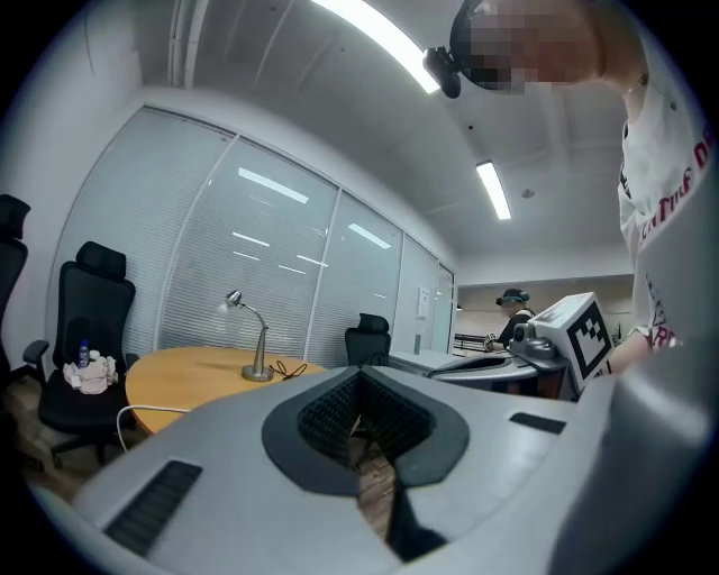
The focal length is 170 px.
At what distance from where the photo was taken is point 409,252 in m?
2.370

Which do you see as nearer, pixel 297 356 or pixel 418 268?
pixel 297 356

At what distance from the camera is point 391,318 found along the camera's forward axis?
2019 millimetres

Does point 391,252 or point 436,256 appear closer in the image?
point 391,252

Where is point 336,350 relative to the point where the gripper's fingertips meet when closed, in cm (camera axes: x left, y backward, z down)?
(20.8, -139.9, 56.5)

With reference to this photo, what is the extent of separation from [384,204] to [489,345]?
2.011 metres

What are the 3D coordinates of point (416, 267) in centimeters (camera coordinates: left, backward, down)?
(-87.3, -244.8, -25.5)

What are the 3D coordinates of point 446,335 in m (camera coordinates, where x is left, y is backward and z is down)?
(-1.794, -3.124, 1.025)

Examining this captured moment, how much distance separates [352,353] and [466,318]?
4193 mm

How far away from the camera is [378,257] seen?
1938 mm

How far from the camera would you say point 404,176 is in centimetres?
249.0

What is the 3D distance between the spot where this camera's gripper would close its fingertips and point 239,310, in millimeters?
1268

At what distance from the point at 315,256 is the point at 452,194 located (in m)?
2.748

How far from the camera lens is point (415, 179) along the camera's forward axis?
8.335 ft

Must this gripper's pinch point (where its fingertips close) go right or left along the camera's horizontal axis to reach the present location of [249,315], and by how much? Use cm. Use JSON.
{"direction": "left", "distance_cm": 78.6}

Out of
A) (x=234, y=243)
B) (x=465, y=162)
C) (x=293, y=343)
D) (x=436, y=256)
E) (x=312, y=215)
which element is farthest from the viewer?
(x=436, y=256)

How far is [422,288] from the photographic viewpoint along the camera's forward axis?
8.334 ft

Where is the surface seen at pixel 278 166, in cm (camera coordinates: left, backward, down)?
(70.8, -124.1, -105.0)

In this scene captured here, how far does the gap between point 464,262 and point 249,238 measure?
411.8 cm

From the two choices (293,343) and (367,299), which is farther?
(367,299)

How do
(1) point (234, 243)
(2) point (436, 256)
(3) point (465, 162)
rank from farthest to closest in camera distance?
(2) point (436, 256)
(3) point (465, 162)
(1) point (234, 243)

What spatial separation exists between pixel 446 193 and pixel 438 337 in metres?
2.635

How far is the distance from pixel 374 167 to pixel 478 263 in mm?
3014

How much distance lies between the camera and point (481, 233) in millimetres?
3189

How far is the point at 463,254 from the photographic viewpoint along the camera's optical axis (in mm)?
3636

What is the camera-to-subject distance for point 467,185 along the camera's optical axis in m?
2.321

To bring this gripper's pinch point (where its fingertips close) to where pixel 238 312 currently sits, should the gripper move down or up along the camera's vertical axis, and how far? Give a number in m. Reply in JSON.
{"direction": "down", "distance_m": 0.144}
